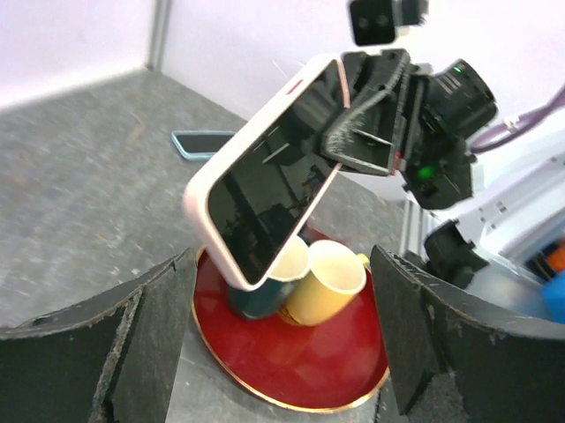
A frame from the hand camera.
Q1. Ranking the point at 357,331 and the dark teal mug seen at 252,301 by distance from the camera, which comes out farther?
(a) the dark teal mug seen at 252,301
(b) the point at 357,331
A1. b

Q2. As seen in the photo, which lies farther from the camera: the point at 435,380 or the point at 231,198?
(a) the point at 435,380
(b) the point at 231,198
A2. b

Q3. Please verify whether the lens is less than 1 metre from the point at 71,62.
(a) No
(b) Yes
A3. b

